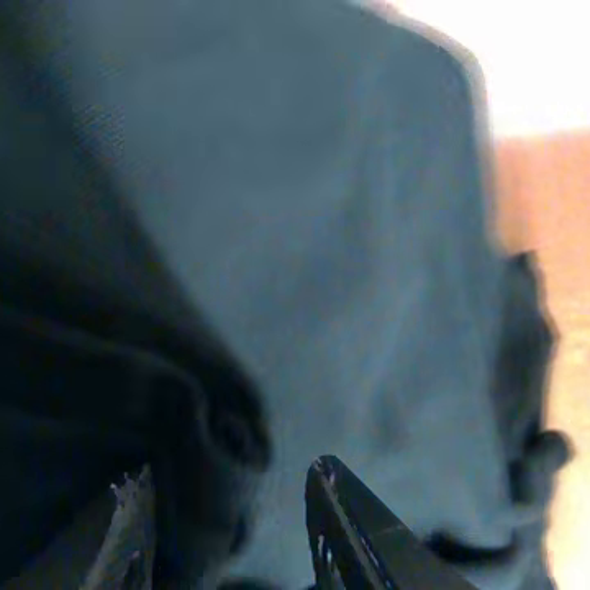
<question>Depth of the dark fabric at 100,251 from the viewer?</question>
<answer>3.7 inches.</answer>
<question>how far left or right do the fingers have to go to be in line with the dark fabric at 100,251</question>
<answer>0.9 inches to the left.</answer>
